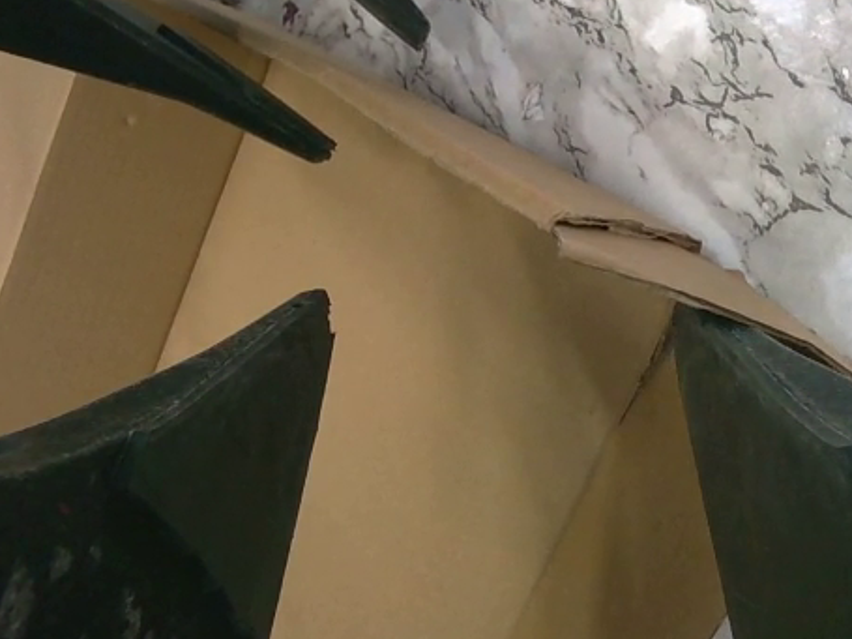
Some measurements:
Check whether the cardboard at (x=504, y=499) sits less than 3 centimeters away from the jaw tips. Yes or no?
No.
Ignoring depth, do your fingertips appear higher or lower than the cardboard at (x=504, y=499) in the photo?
Higher.
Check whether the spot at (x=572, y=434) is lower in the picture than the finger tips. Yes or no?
Yes.
